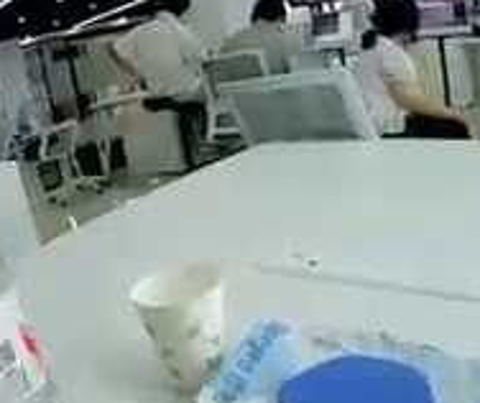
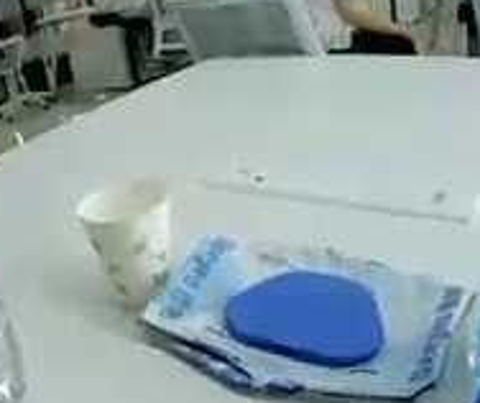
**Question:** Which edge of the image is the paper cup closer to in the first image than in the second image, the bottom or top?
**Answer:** bottom

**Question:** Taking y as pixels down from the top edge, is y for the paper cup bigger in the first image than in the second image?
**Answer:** yes

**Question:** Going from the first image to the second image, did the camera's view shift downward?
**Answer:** yes

